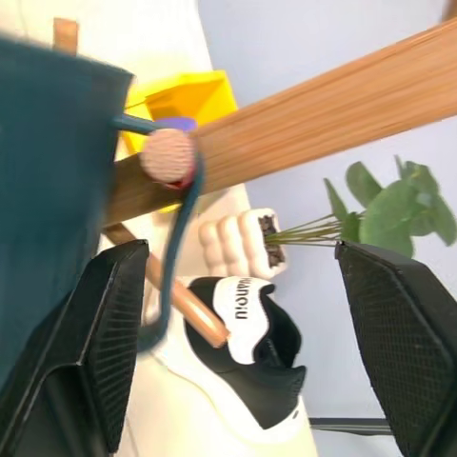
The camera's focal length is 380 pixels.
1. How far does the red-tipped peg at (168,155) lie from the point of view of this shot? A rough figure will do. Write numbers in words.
Eleven centimetres
